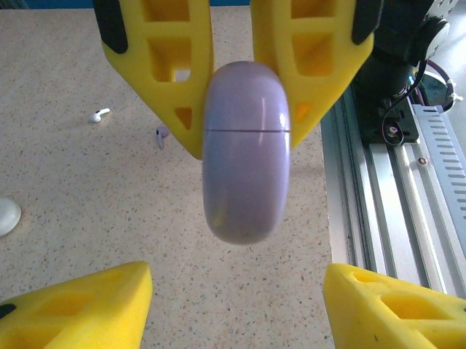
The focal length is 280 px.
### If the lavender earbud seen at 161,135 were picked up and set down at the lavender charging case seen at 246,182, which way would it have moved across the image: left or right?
right

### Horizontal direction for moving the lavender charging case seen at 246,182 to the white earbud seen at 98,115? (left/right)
left

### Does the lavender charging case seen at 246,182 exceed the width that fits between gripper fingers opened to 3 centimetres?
no

